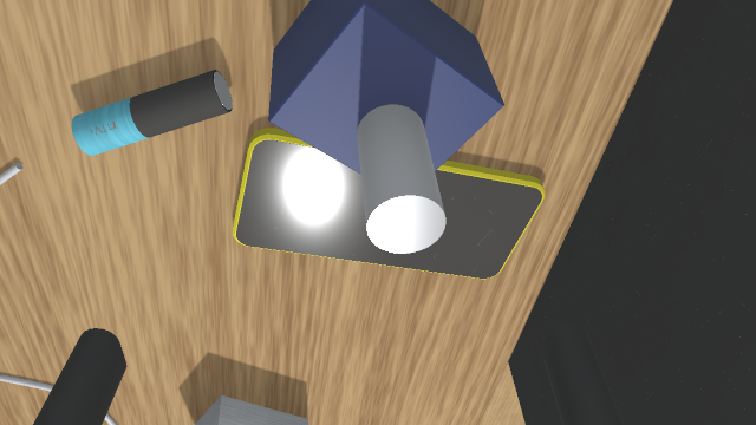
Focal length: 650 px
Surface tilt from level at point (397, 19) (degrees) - 89°
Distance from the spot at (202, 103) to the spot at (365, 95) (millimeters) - 77 mm
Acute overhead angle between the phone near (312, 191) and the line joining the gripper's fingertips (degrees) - 17°
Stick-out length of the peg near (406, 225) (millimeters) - 50 mm
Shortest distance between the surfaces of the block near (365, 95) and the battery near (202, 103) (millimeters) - 25 mm
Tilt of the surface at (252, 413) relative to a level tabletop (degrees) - 90°
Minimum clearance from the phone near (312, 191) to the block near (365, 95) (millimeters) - 12 mm
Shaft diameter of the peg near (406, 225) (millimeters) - 25 mm
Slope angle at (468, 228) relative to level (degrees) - 0°
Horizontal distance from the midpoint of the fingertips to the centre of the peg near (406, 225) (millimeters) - 33 mm
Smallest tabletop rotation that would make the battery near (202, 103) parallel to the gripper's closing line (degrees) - 16°
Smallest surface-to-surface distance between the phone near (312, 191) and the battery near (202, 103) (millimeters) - 19 mm
